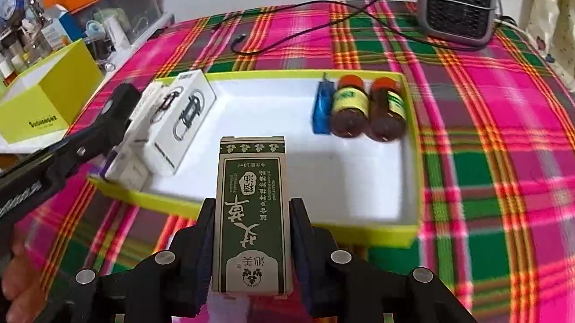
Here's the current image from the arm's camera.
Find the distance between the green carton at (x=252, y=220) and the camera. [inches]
The depth is 4.1 inches.
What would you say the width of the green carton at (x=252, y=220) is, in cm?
The green carton at (x=252, y=220): about 2.9 centimeters.
